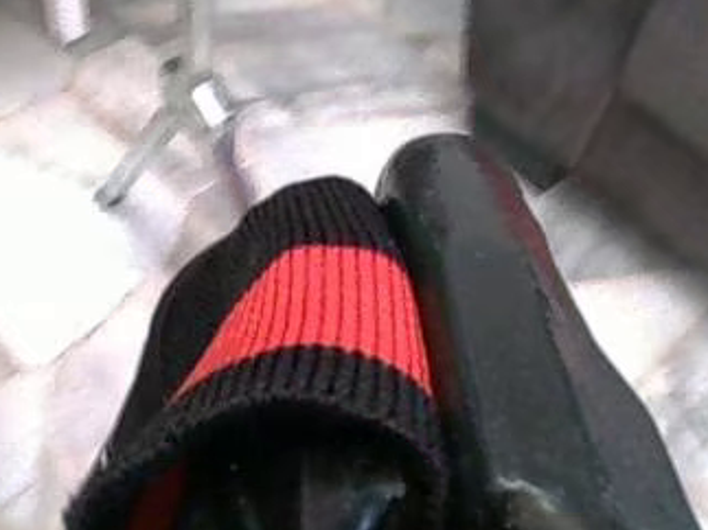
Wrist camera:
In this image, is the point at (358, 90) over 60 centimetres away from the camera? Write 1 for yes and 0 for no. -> 1
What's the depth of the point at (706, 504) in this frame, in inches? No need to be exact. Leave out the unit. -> 35
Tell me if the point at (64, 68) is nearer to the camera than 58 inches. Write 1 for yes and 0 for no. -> 1
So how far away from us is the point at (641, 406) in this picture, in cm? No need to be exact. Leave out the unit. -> 8
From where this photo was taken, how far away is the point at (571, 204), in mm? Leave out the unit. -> 1108
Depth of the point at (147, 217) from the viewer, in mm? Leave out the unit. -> 1018
